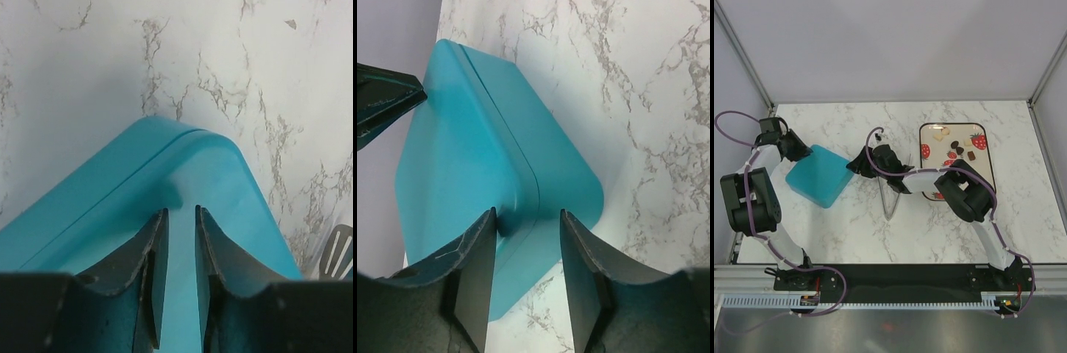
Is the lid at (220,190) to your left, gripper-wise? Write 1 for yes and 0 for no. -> 0
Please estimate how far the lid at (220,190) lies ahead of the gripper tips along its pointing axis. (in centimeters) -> 1.7 cm.
